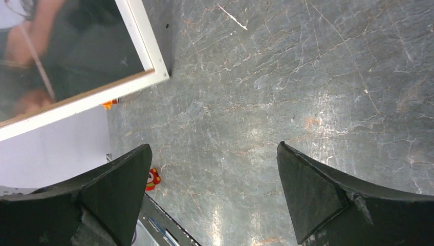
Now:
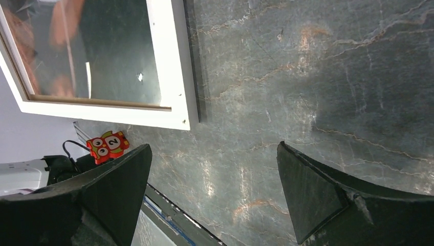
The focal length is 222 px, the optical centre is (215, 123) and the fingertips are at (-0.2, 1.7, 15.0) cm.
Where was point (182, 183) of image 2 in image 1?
[206, 220]
